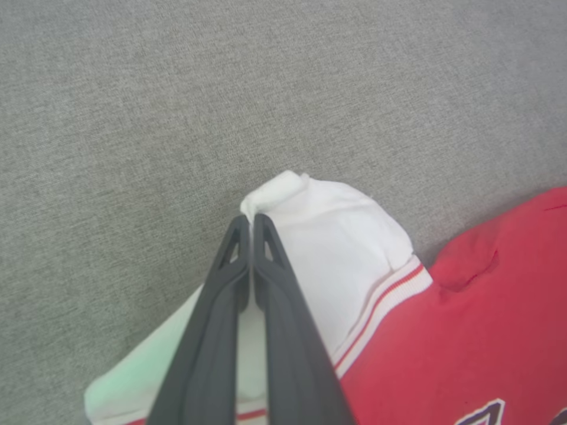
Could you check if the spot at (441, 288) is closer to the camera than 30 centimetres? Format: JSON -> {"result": true}
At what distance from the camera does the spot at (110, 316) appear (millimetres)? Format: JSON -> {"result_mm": 129}
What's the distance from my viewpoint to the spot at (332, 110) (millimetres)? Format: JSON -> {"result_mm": 180}
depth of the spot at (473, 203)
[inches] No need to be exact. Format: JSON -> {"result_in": 8}
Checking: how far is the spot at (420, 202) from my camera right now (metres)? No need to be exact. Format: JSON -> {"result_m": 0.19}
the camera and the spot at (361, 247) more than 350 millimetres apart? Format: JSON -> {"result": false}
